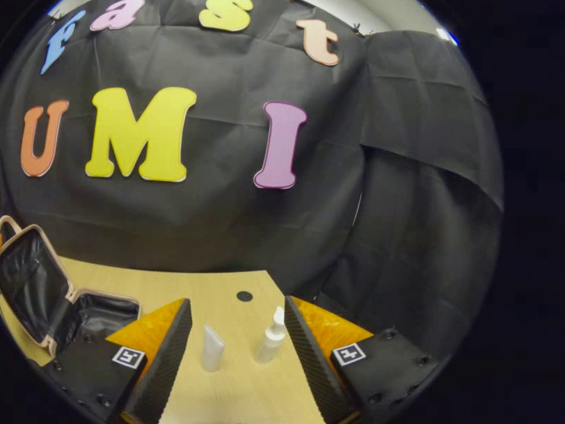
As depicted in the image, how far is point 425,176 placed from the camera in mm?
771

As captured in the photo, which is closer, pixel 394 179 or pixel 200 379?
pixel 200 379

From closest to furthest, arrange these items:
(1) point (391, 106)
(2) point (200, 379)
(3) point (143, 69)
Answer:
(2) point (200, 379) < (3) point (143, 69) < (1) point (391, 106)

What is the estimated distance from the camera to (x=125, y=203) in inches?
23.13

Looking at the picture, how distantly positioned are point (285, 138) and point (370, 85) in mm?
573

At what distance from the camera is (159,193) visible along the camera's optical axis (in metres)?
0.636

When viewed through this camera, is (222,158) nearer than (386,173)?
Yes

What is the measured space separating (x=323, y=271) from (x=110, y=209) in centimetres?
95.3

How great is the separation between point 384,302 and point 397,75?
3.704 ft

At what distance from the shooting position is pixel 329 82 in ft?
2.443

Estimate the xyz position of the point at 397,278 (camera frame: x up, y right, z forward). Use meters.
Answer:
(-0.310, 0.518, 0.868)

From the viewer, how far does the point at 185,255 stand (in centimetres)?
73.6

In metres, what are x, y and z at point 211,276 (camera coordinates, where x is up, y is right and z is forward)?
(-0.267, -0.248, 0.770)

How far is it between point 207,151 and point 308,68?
0.524m

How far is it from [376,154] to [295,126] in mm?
420

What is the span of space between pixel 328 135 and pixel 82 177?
0.891 metres

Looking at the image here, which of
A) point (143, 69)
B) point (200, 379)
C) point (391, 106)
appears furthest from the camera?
point (391, 106)

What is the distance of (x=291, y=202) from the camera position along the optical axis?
854 mm

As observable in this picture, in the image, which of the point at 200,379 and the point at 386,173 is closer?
the point at 200,379

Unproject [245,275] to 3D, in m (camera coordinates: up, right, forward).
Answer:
(-0.273, -0.132, 0.835)

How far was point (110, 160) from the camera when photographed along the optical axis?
1.740 feet

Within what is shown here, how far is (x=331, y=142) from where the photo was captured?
0.858 m

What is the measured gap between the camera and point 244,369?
0.417 m
